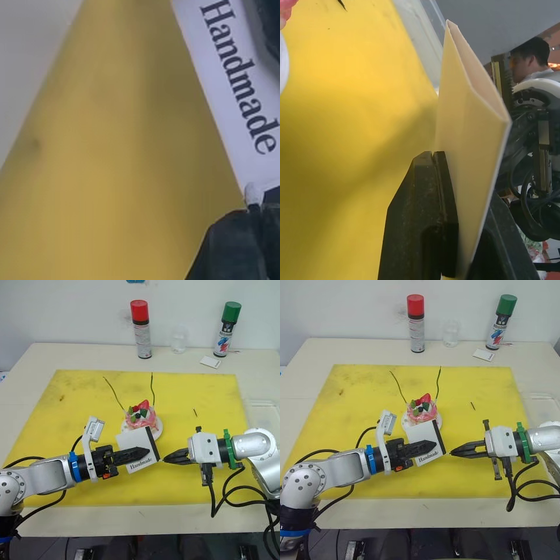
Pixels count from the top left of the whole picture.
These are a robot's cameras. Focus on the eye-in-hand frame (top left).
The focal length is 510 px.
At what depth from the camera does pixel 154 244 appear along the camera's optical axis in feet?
0.62

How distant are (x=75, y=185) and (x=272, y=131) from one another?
95mm

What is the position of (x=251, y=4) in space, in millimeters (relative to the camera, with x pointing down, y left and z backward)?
(-37, -31, -138)

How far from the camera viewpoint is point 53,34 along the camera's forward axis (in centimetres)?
26.0

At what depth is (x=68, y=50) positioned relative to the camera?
249 mm

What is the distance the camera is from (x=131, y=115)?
0.23 metres

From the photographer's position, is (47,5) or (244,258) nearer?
(244,258)

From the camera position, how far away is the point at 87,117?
22.3cm

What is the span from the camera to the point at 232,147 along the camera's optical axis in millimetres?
130

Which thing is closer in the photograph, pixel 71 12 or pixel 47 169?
pixel 47 169

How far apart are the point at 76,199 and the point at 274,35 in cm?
10.1

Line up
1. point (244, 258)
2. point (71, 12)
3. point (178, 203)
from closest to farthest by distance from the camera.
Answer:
point (244, 258) → point (178, 203) → point (71, 12)

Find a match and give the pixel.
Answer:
(251, 194)

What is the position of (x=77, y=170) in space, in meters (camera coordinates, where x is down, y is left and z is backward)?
(0.012, 0.023, -0.204)

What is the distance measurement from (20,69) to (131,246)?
0.10 meters

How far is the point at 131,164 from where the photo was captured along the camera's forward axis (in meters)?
0.21

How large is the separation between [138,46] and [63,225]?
108mm

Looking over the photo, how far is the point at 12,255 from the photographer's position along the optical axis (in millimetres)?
177
